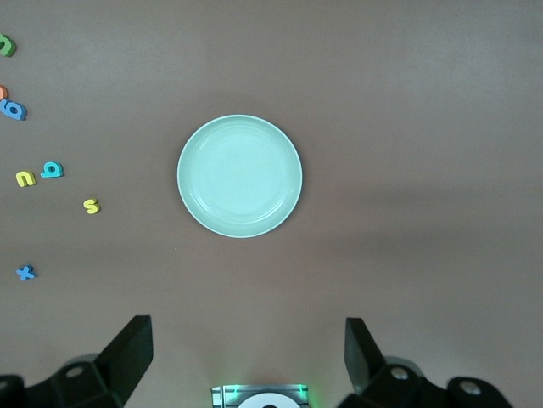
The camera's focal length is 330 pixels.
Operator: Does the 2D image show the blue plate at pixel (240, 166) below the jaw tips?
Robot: no
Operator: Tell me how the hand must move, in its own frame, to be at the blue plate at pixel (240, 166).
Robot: left by 4.0 cm, up by 8.0 cm and forward by 38.5 cm
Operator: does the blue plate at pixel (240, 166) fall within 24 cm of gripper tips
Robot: no
